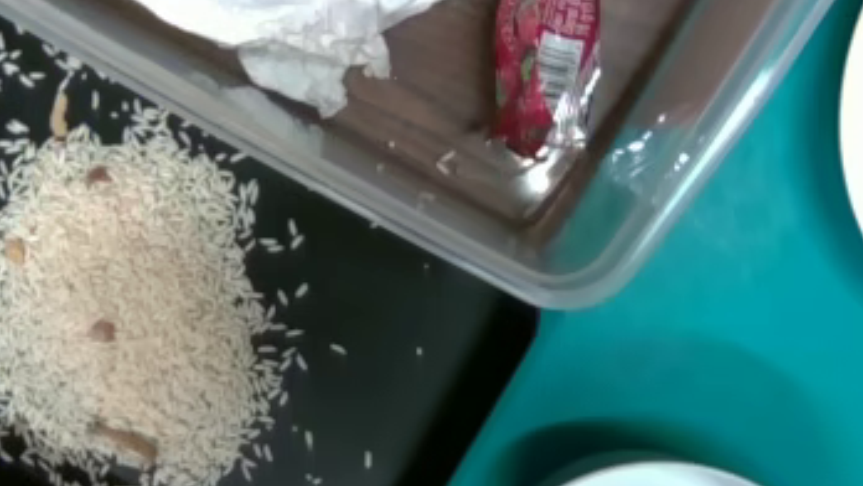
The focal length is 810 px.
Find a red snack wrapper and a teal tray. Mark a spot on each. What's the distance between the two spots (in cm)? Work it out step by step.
Red snack wrapper: at (549, 11), depth ≈ 24.0 cm
Teal tray: at (760, 365), depth ≈ 29.1 cm
Gap in the image plane ≈ 14.2 cm
Depth gap = 29.1 − 24.0 = 5.1 cm
Total distance = √(gap in the image plane² + depth gap²) = √(14.2² + 5.1²) = 15.1 cm
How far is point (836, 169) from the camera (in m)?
0.277
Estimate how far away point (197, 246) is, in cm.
30.9
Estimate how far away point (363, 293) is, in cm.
30.5
